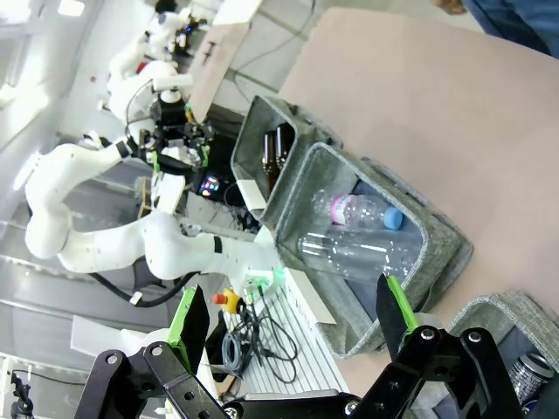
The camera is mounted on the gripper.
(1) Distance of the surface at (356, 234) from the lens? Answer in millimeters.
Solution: About 538 mm.
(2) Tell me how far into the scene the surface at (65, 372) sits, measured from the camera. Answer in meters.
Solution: About 2.673 m.
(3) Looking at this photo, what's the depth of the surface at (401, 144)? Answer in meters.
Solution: About 0.505 m.
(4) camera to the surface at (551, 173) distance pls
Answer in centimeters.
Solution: About 28.2 cm.
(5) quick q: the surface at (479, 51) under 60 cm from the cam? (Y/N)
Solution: Y.
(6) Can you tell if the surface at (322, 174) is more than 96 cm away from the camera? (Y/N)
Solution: N.
